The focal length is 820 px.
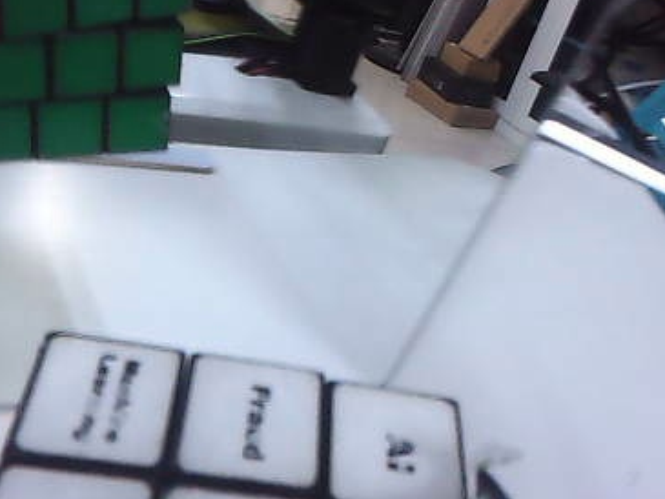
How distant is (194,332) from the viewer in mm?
246

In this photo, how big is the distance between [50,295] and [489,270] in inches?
6.97

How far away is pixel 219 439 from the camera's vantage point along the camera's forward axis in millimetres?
99

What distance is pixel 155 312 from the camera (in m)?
0.244

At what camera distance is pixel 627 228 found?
1.356 ft

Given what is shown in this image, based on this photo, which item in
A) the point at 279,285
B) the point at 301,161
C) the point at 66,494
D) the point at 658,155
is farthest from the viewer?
the point at 658,155

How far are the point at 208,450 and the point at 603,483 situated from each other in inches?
8.64

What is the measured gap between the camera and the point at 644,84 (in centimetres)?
53.7

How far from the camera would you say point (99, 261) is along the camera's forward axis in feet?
0.812

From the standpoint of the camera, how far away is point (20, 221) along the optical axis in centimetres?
24.4

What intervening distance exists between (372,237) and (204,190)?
68mm

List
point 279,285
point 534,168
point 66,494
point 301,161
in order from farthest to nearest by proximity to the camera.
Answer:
point 534,168 → point 301,161 → point 279,285 → point 66,494

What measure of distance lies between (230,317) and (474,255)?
123 millimetres

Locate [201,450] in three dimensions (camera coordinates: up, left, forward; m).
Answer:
(-0.023, 0.015, 0.098)

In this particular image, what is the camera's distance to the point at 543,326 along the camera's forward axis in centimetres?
32.8

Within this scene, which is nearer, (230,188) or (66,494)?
(66,494)

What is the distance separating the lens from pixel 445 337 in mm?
297

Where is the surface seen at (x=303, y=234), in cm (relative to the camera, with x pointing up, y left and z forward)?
(0.6, 1.1, 29.8)

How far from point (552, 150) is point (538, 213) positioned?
0.065 m

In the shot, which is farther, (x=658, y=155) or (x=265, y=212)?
(x=658, y=155)

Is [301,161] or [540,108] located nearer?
[301,161]

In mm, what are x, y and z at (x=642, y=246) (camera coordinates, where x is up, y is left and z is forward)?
(2, -149, 407)
